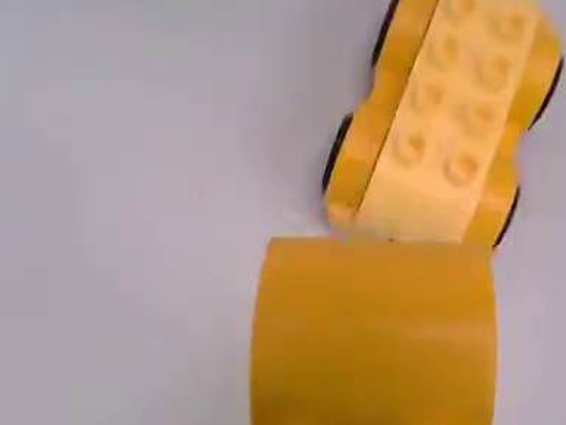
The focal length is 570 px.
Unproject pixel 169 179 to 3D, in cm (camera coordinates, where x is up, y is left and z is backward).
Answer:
(1.1, 3.9, -21.2)

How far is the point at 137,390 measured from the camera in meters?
0.194

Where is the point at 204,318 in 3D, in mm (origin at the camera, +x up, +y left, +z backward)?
(-37, 26, -199)

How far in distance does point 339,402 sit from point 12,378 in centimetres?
16.0

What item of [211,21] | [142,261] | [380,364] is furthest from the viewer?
[211,21]

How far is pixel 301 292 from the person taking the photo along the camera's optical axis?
0.076 m

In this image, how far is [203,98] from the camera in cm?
21.9

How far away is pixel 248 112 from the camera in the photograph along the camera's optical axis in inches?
8.57

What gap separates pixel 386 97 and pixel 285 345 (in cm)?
13.3

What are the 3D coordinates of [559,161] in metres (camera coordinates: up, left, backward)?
(0.020, -0.106, -0.210)

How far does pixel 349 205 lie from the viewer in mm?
177

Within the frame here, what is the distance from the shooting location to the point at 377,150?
0.578 feet

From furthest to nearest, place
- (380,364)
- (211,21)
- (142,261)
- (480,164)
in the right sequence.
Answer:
(211,21) > (142,261) > (480,164) > (380,364)

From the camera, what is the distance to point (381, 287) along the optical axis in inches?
2.96

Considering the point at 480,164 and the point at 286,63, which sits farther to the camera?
the point at 286,63

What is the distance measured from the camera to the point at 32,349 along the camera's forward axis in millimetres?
199

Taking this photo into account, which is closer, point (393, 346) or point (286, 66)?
point (393, 346)

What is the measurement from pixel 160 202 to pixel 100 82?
0.163 ft

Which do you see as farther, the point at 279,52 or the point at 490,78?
the point at 279,52

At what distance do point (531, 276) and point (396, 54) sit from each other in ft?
0.302

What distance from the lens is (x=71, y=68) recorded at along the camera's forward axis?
8.79 inches

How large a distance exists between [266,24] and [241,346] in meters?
0.120

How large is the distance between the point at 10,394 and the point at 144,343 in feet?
0.147
